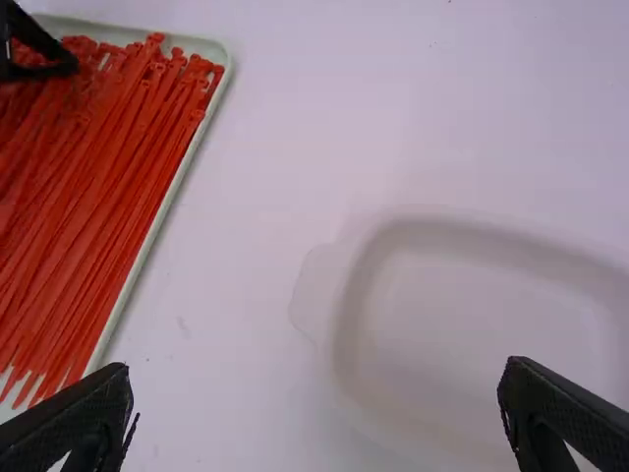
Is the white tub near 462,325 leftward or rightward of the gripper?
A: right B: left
A: right

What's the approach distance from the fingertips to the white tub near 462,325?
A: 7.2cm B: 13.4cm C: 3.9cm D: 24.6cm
B: 13.4cm

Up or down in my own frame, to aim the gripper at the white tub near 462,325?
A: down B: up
A: down

